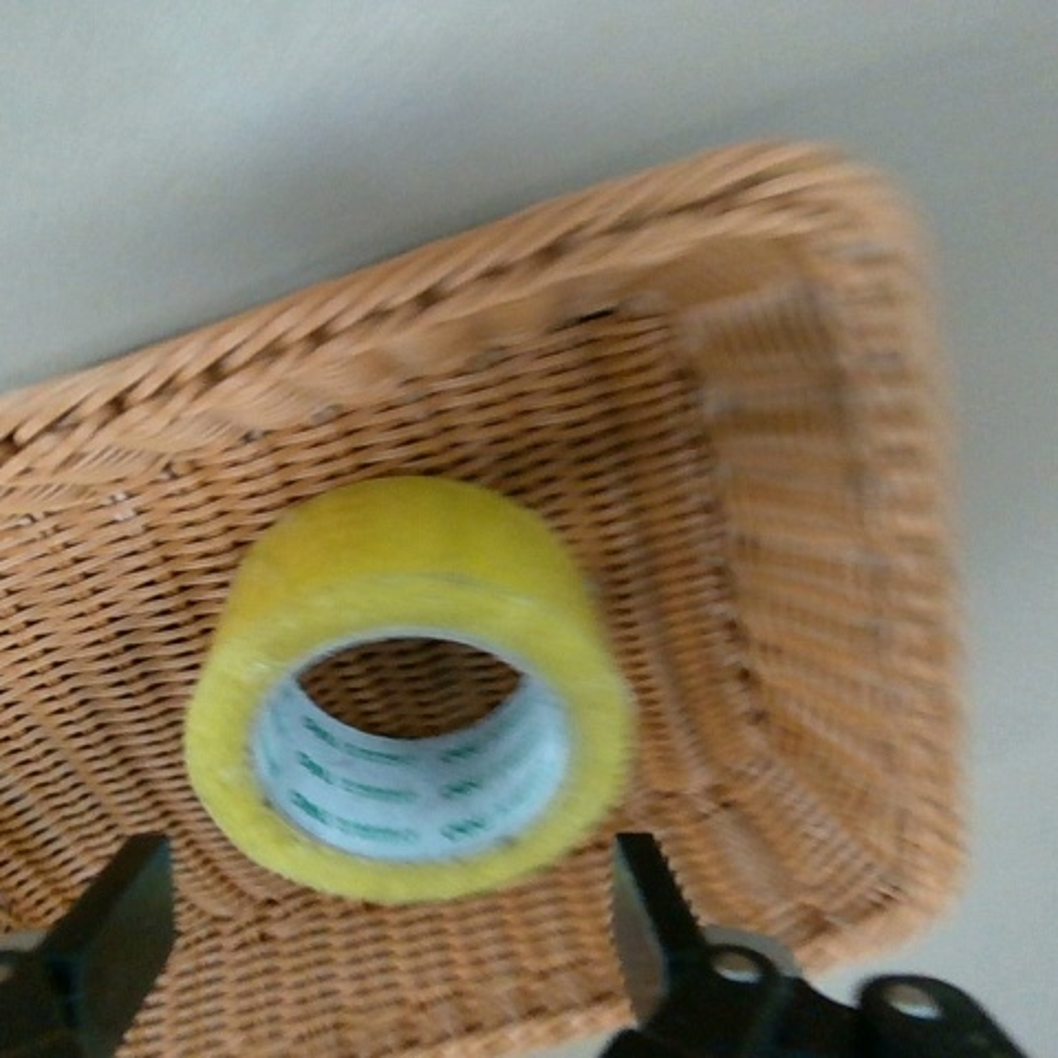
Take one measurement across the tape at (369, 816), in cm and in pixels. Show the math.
Physical span: about 11.8 cm
Edges: (356, 895), (491, 491)
Span in pixels = sqrt((491 - 356)^2 + (895 - 491)^2) = 426 px
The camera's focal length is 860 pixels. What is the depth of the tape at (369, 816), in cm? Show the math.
Depth = focal length * physical span / span in pixels = 860 * 11.8 / 426 = 23.8 cm
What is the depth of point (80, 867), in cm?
30.2
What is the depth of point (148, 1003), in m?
0.31
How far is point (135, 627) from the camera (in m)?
0.26
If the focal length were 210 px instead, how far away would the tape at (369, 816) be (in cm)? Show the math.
Depth = focal length * physical span / span in pixels = 210 * 11.8 / 426 = 5.8 cm
